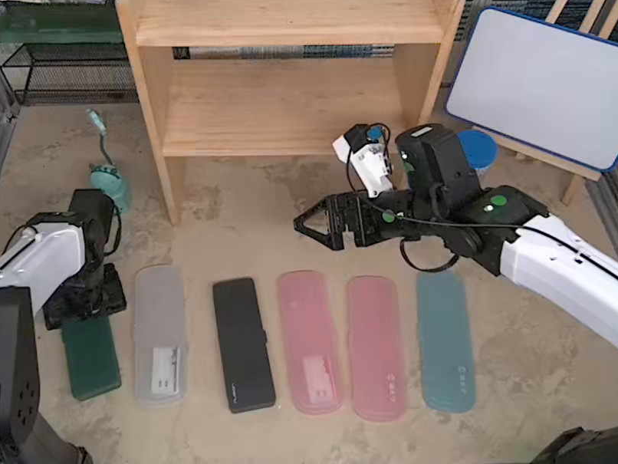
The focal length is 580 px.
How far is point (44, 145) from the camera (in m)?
1.15
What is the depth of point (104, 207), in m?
0.81
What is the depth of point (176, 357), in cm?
87.1
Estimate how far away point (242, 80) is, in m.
0.96
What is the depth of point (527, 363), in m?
0.88
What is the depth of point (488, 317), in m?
0.92
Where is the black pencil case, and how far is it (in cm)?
(246, 359), 86.4 cm
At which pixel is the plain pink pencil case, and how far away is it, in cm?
(375, 330), 91.0 cm
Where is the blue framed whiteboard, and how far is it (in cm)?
(514, 67), 95.0 cm
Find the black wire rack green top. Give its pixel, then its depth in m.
(52, 54), 1.171 m
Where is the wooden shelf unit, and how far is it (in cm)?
(235, 49), 119.3 cm
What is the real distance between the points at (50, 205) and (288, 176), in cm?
44.2
